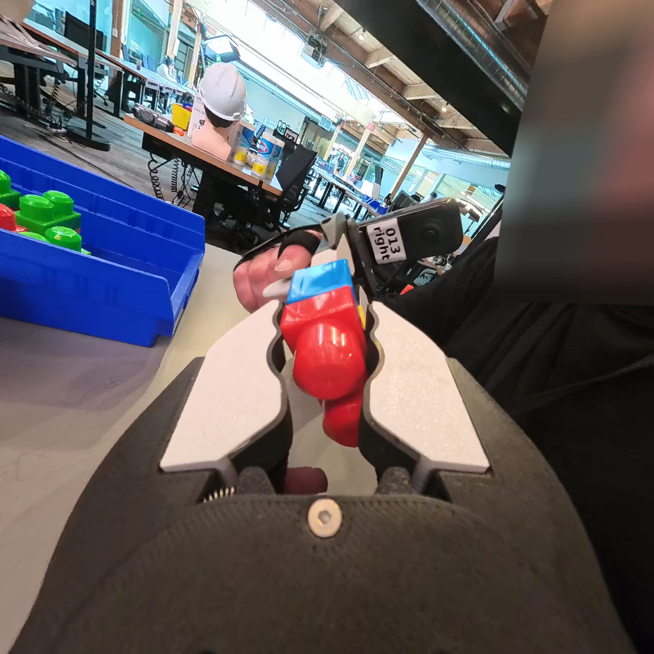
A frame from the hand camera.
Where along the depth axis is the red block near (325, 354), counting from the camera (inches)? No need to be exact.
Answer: 4
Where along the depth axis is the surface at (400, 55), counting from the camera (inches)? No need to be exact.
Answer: 134
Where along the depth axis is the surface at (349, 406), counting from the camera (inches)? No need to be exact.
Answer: 4
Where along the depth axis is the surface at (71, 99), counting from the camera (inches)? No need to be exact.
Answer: 135
